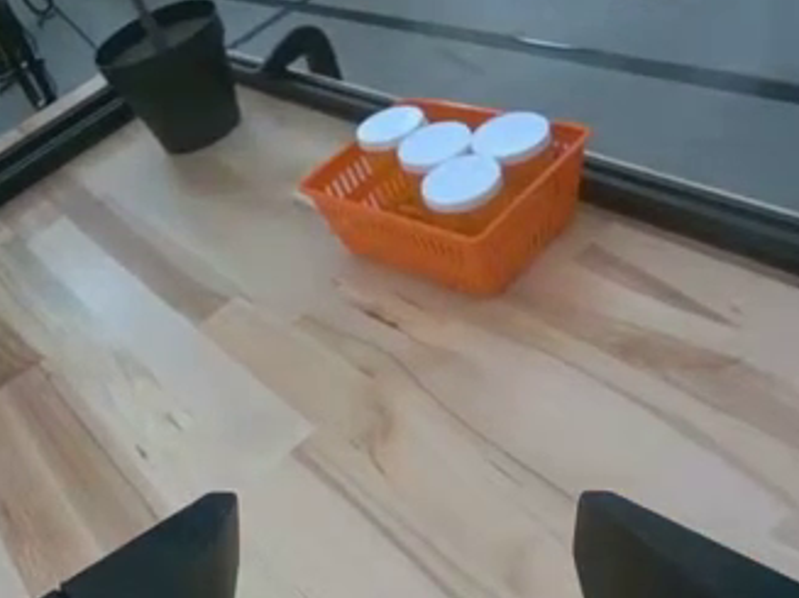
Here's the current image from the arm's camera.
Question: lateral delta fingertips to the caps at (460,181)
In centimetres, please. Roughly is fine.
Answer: 6cm right

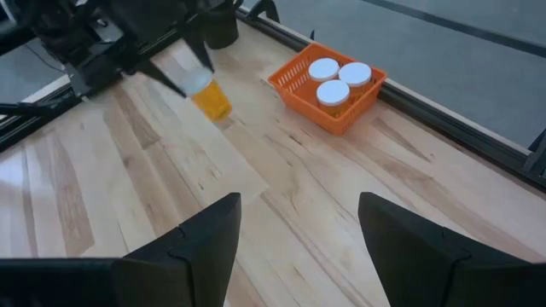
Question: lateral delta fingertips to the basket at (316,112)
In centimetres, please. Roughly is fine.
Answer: 5cm right

